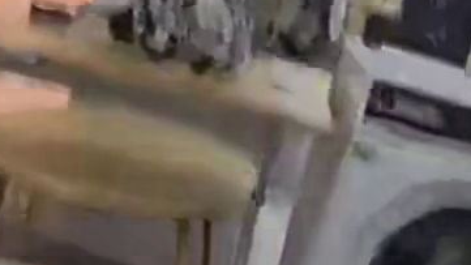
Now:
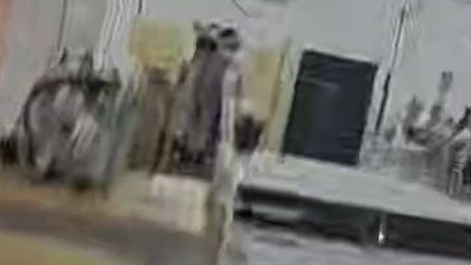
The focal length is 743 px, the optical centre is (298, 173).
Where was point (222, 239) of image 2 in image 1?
[350, 134]
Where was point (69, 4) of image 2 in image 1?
out of view
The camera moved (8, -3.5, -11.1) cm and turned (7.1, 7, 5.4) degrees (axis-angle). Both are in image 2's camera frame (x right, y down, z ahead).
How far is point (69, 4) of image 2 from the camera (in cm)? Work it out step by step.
Same point in image 1: out of view, so can't triangulate
Depth ~ 605.7 cm
